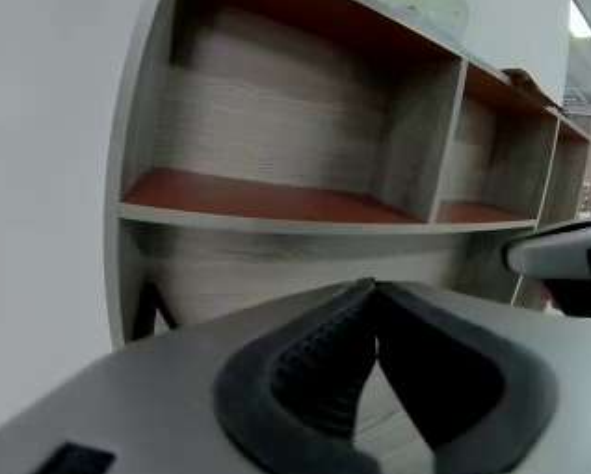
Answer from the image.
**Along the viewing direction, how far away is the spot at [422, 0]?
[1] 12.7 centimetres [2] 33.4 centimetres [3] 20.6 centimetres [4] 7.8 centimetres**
3

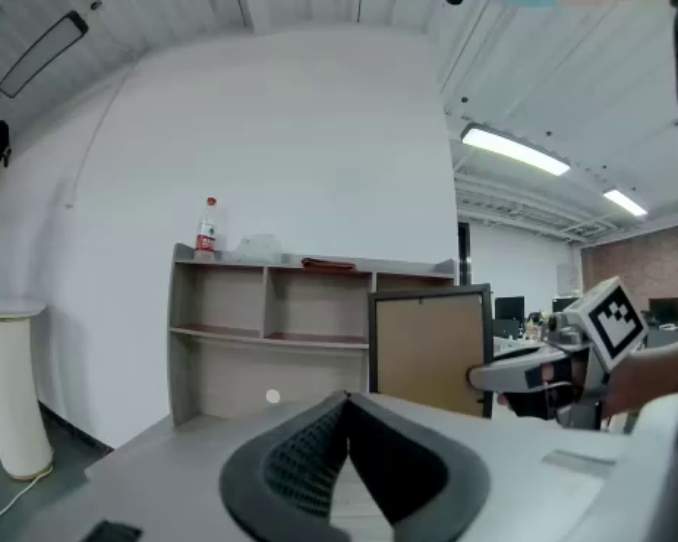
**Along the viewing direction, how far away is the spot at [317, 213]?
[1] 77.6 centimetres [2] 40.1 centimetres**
1

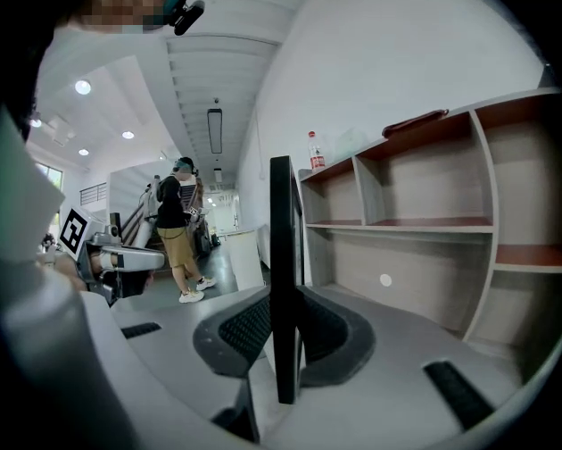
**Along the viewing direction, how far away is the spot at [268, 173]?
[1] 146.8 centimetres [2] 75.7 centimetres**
1

